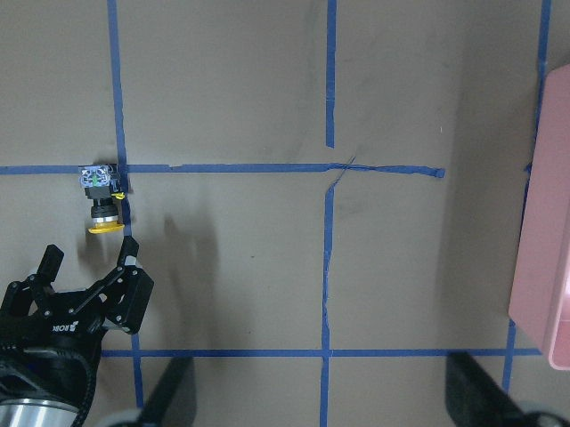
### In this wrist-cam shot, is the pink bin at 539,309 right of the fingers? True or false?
true

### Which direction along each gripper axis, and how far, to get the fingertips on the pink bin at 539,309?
right 256 millimetres, down 73 millimetres, forward 279 millimetres

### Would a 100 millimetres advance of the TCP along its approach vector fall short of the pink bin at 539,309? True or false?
true

